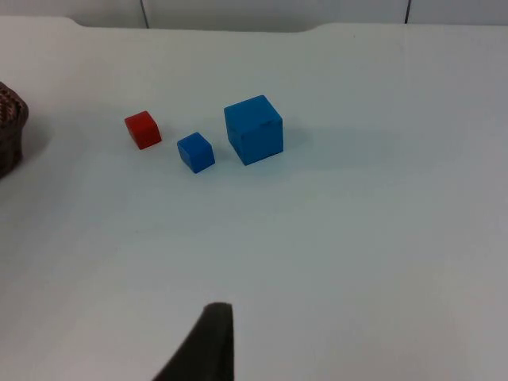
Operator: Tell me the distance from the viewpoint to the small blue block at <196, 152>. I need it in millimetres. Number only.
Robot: 527
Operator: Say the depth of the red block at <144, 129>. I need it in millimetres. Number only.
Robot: 558
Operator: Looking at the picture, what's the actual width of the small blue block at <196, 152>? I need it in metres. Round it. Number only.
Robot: 0.04
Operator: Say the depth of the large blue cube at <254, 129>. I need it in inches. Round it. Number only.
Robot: 20
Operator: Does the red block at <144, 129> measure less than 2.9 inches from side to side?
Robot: yes
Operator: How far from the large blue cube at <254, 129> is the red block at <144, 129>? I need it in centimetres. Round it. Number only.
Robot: 14
